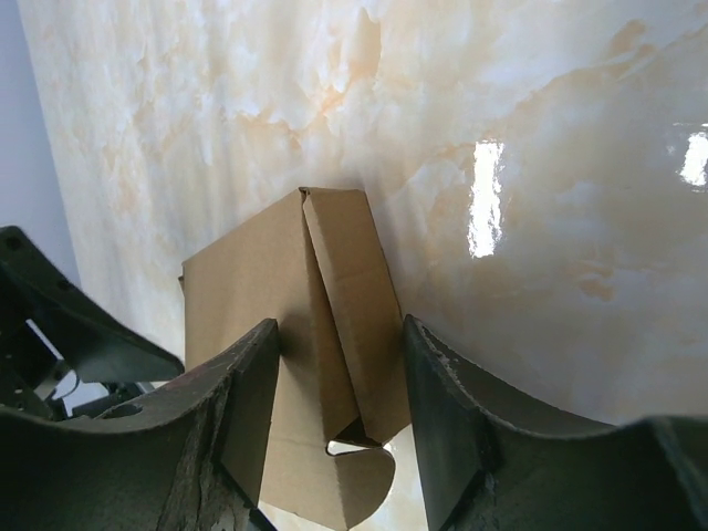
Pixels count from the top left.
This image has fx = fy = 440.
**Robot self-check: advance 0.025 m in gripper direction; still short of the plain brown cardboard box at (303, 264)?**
no

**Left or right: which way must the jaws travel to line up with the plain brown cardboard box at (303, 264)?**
left

